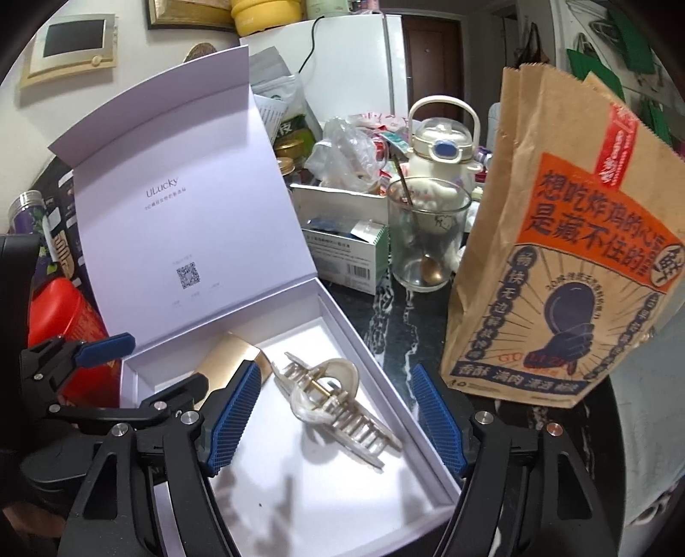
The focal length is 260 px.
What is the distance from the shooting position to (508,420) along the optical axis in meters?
0.177

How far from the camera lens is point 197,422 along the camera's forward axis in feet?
0.229

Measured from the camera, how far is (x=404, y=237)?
0.833 ft

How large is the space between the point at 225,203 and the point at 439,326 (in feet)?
0.787

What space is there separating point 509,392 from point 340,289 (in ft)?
0.699

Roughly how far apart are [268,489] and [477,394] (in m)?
0.192

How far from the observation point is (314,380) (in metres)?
0.175

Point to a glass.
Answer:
(424, 240)

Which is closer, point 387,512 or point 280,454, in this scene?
point 387,512

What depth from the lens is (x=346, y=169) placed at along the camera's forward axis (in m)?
0.305

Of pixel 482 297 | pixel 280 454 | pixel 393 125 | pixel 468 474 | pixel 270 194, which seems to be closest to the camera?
pixel 468 474

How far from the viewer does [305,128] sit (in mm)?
404

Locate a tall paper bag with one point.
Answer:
(565,257)

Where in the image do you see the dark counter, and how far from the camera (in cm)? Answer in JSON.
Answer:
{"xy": [385, 317], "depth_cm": 27.5}

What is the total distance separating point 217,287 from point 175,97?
0.661 ft

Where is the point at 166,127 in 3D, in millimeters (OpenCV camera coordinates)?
(-170, -164, 183)

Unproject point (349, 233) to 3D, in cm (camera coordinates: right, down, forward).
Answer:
(1.2, -6.0, 26.3)

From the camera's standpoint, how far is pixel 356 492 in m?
0.156

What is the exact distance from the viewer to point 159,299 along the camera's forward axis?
0.660 ft

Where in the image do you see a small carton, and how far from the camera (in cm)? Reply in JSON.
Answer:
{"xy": [347, 253], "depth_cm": 27.2}
